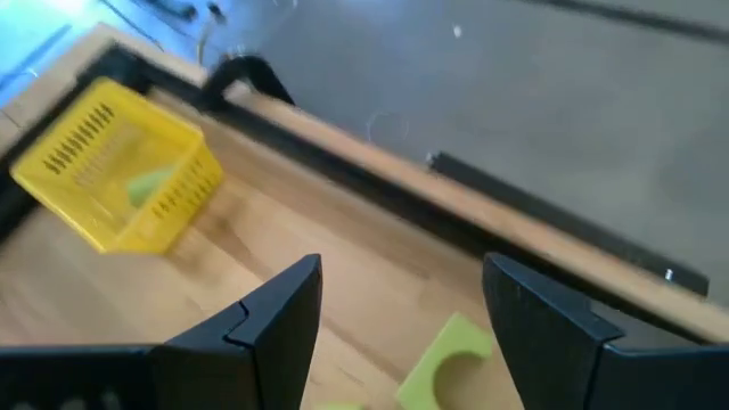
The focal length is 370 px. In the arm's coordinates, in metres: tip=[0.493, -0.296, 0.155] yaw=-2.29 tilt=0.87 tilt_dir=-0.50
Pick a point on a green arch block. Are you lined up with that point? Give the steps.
Green arch block: pixel (431, 362)
Going straight down, the gripper lands at: (441, 332)
Gap right in the picture: about -0.007 m
Gap up in the picture: about -0.017 m
Picture right, in the arm's axes = (cos(yaw), sin(yaw)) = (cos(-2.29), sin(-2.29)) = (-0.659, -0.752)
Picture up, in the arm's axes = (-sin(yaw), cos(yaw)) = (0.752, -0.659)
Move = gap right * picture right + gap up * picture up = -0.007 * (-0.659, -0.752) + (-0.017) * (0.752, -0.659) = (-0.008, 0.016) m
Target = tip + move = (0.493, -0.296) + (-0.008, 0.016) = (0.485, -0.280) m
Length of the move = sqrt((-0.008)^2 + 0.016^2) = 0.018 m
Lined up (within 0.02 m)? 0.018 < 0.02, so yes
